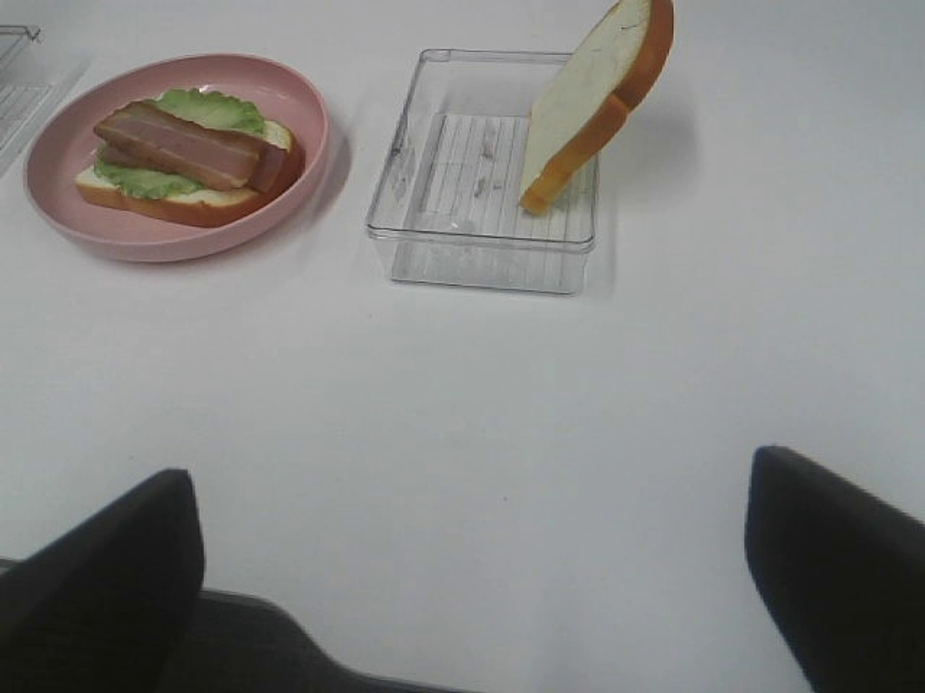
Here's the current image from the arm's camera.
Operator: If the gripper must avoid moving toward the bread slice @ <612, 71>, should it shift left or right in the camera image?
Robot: Left.
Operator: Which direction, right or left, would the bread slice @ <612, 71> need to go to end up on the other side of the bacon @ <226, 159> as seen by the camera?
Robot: Left.
